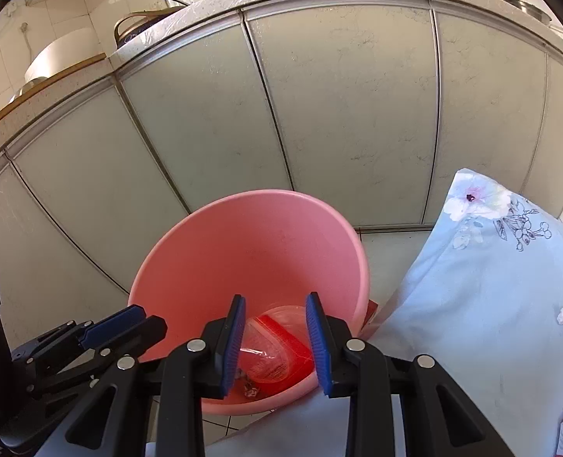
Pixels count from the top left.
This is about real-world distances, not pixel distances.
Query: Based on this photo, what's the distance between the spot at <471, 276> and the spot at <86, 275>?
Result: 640 mm
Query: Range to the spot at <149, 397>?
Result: 58 mm
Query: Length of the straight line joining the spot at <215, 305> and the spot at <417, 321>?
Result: 257 mm
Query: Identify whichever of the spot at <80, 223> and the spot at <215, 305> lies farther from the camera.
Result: The spot at <80, 223>
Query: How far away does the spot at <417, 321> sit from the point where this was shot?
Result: 136 mm
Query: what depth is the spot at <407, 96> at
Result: 423 mm
